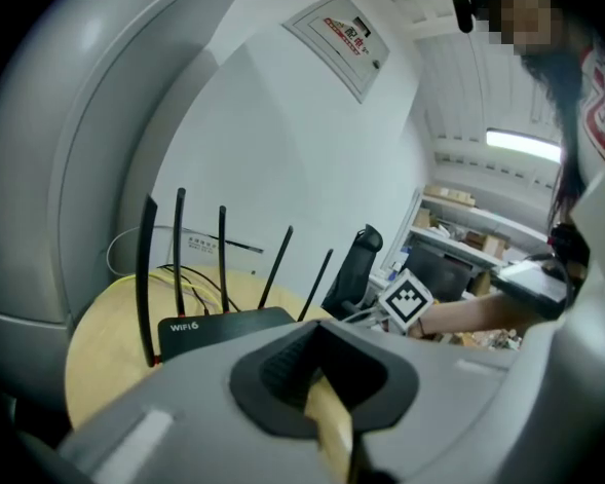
The actual distance between the surface at x=308, y=154 and the router at x=218, y=330 is close to 571 mm.
distance from the surface at x=254, y=142 to the surface at x=403, y=168 is roughly 1367 mm
Of the surface at x=254, y=142 and the router at x=218, y=330, the lower depth value goes to the router at x=218, y=330.
The camera depth at the surface at x=308, y=154 is 519 mm.
The surface at x=235, y=158 and the surface at x=247, y=232 are 237 mm apart.
In the comparison between the surface at x=178, y=227 and the surface at x=247, y=232, the closer to the camera is the surface at x=178, y=227.
Seen from the camera, the surface at x=235, y=158 lies at a depth of 410 mm.
